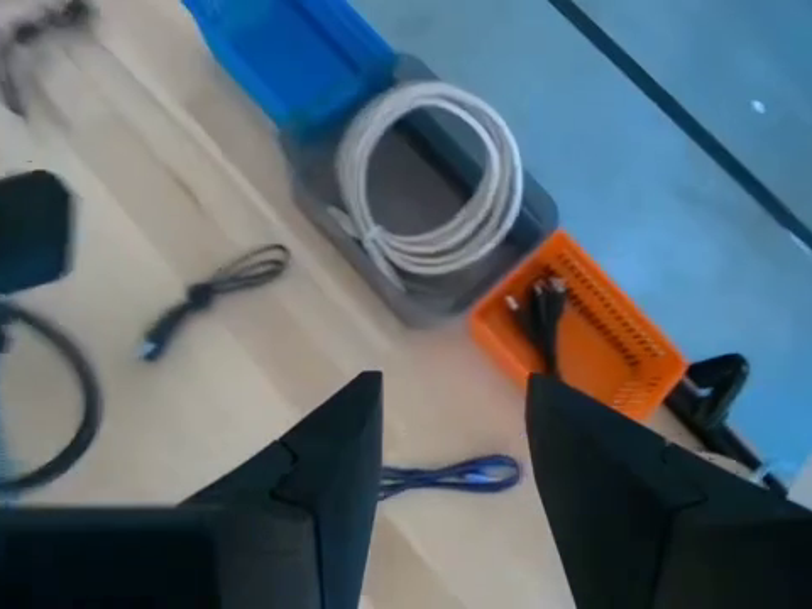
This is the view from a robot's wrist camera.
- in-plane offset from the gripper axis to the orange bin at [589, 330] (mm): right: 149; down: 139
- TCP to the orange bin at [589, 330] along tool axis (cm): 35
